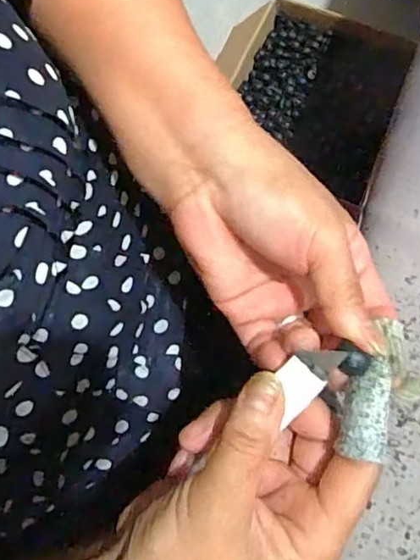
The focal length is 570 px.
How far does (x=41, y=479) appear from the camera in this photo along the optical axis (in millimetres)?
310

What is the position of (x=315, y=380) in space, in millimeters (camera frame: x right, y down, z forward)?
(45, 42, 240)

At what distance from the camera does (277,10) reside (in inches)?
29.59

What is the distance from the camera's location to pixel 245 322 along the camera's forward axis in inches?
10.92

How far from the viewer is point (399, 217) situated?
311 millimetres

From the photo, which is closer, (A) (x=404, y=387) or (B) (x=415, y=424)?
(A) (x=404, y=387)

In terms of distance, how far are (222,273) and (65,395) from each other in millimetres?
105

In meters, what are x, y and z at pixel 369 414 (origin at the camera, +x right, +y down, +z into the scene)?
(0.067, 0.055, 0.237)

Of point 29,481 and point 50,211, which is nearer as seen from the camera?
point 50,211

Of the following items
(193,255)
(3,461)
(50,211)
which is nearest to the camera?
(50,211)

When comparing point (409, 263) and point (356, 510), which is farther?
point (409, 263)

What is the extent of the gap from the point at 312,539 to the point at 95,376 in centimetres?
13.8

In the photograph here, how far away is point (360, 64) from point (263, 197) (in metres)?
0.568

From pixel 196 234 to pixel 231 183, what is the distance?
2.9 cm

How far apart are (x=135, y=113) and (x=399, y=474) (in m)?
0.221

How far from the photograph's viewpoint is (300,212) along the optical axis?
0.236 meters

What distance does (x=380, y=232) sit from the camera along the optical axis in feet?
1.020

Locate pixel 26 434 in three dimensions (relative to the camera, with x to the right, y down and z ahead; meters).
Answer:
(-0.089, 0.074, 0.290)

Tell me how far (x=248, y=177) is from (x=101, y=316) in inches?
4.43

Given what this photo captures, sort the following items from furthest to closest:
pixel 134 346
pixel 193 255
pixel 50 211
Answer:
pixel 134 346 → pixel 193 255 → pixel 50 211

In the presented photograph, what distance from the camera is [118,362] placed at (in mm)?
322

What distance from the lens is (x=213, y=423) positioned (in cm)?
26.0

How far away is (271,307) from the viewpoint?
277 mm
